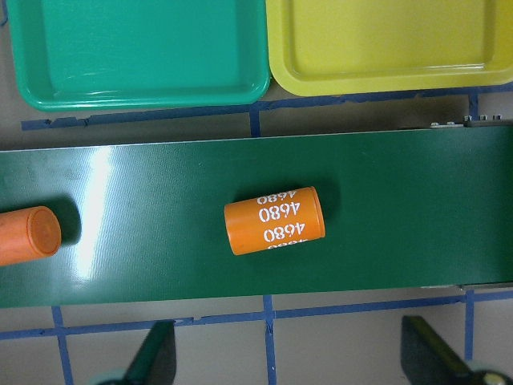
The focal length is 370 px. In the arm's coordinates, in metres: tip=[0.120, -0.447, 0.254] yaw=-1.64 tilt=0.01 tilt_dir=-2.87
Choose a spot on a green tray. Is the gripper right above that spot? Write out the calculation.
Green tray: pixel (93, 54)
Going straight down, the gripper lands at: (272, 244)
Error right in the picture: about -0.180 m
Error up in the picture: about 0.183 m
Picture right, in the arm's axes = (cos(yaw), sin(yaw)) = (cos(-1.64), sin(-1.64)) = (-0.069, -0.998)
Picture up, in the arm's axes = (-sin(yaw), cos(yaw)) = (0.998, -0.069)
Move = error right * picture right + error up * picture up = -0.180 * (-0.069, -0.998) + 0.183 * (0.998, -0.069) = (0.195, 0.167) m
New position = tip + move = (0.120, -0.447) + (0.195, 0.167) = (0.315, -0.280) m
Length of the move = sqrt(0.195^2 + 0.167^2) = 0.257 m
Lined up (within 0.02 m)? 0.257 >= 0.02, so no
